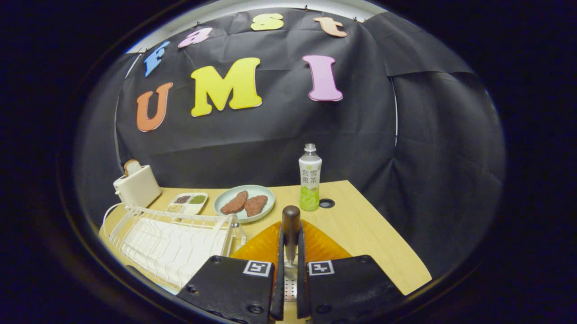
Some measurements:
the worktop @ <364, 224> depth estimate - 323 millimetres
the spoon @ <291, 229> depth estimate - 107 millimetres
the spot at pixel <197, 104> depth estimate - 494 millimetres
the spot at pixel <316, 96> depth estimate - 550 millimetres
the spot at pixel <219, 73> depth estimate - 460 millimetres
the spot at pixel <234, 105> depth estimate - 530 millimetres
